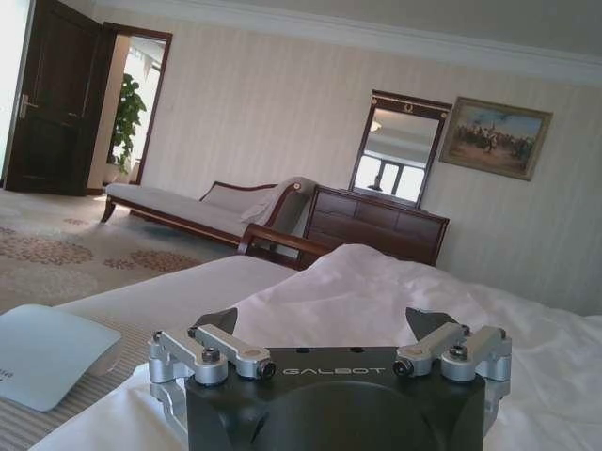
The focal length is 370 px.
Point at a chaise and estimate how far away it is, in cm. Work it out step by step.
Location: (220, 216)
Edge pixels: (102, 216), (301, 209)
Size in pixels = √((301 - 102)² + (216 - 209)²) = 199 px
Actual size ≈ 184.0 cm
Distance from the camera = focal length × actual size / size in pixels = 370 × 184.0 / 199 = 342.1 cm
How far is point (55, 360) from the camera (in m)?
0.540
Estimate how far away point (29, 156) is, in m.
3.707
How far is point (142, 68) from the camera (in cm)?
439.6
